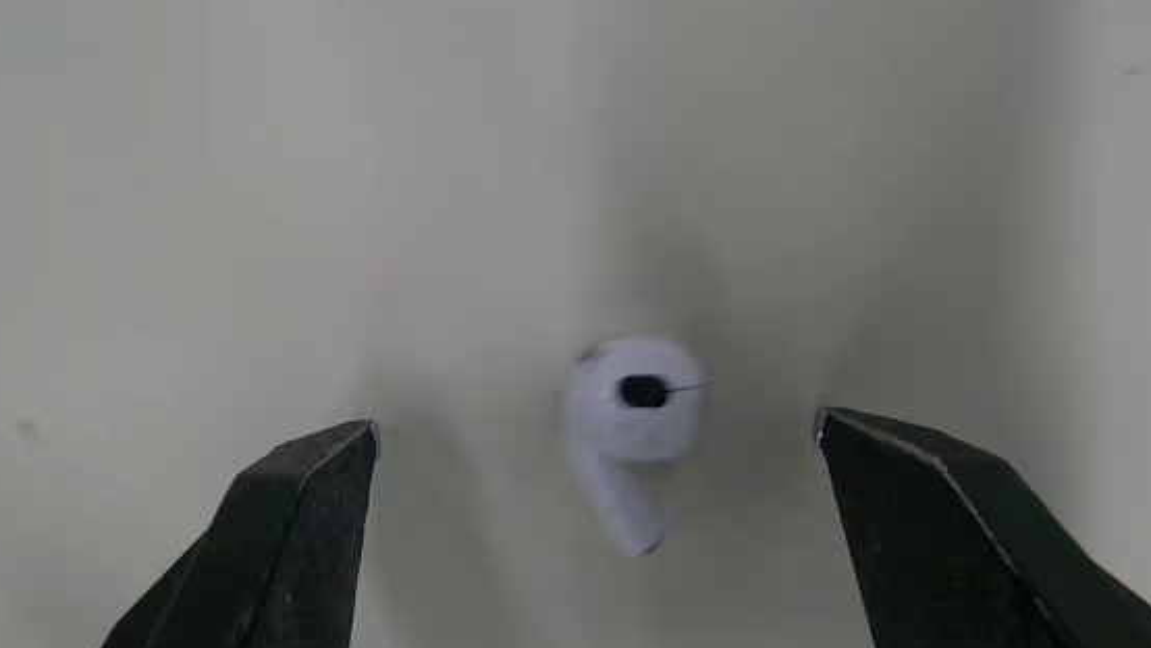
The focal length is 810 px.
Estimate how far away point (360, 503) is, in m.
0.097
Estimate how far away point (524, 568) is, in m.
0.111
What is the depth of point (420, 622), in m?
0.116
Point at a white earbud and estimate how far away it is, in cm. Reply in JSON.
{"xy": [636, 387], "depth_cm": 9.9}
